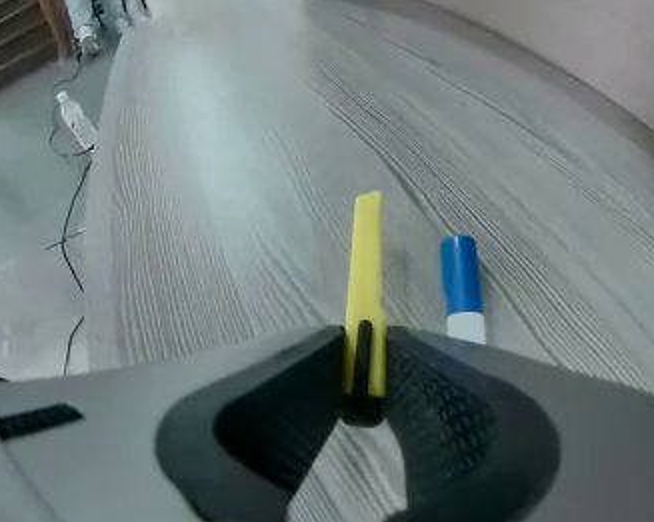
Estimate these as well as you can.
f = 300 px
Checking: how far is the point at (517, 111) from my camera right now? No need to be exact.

7 inches

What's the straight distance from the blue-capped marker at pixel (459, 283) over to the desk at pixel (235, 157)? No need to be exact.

6 inches

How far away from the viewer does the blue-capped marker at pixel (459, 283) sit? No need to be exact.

5 inches

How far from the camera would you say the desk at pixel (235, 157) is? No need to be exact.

8 inches

